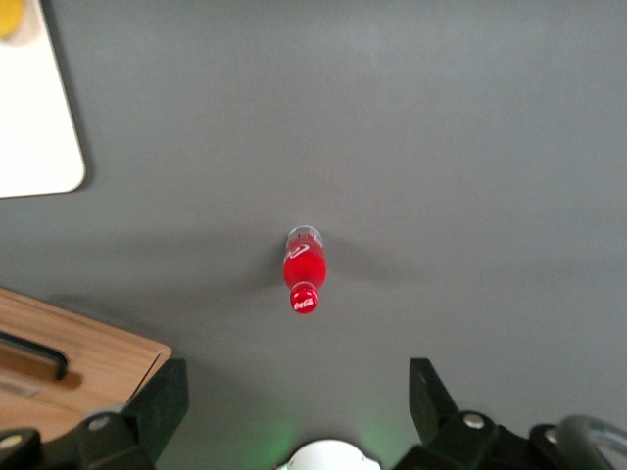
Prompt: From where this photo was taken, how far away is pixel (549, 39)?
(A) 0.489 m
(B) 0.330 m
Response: A

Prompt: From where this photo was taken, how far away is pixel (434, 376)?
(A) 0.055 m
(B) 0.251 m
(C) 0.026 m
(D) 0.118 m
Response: D

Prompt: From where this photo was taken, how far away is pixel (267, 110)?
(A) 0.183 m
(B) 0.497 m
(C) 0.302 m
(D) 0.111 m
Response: B

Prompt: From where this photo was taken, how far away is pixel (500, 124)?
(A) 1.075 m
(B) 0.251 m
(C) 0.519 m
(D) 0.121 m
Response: C

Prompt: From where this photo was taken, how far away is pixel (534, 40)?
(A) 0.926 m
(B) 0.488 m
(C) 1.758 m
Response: B

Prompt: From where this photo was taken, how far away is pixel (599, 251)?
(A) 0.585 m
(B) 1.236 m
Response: A

